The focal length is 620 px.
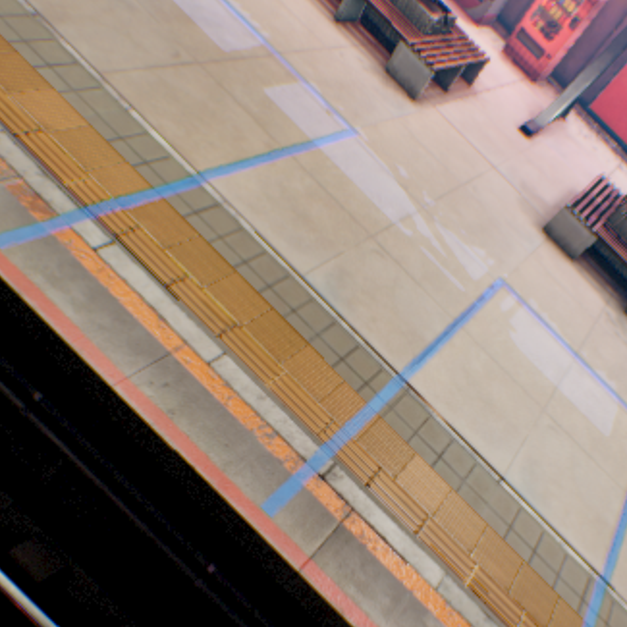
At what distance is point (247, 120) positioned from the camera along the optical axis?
8.20 meters

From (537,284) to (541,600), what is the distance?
5.24m

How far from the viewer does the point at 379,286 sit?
731 centimetres

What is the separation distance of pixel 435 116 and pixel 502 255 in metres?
3.22

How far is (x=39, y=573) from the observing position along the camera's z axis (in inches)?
184

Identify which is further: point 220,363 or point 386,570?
point 220,363

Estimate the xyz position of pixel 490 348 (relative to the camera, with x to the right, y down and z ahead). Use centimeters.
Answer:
(225, 46, 763)

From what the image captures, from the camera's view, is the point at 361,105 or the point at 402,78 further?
the point at 402,78

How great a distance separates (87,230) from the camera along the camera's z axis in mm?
5791

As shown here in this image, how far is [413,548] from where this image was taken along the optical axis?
5080mm

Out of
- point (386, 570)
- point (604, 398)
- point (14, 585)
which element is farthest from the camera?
point (604, 398)

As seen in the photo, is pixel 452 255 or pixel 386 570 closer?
pixel 386 570

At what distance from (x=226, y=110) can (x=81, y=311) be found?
3.82m

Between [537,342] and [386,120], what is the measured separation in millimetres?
4262

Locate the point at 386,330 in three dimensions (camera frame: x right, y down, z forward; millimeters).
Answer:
(831, 229, 6848)

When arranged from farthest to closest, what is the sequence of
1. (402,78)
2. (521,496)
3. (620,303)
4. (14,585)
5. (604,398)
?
(402,78)
(620,303)
(604,398)
(521,496)
(14,585)

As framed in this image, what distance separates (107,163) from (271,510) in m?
3.76

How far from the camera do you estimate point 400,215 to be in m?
8.60

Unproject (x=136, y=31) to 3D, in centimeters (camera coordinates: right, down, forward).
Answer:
(-201, -316, 821)

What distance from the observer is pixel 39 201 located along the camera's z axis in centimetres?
577

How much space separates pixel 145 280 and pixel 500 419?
13.2 feet

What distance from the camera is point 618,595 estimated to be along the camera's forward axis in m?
5.86

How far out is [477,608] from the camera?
4.95 meters
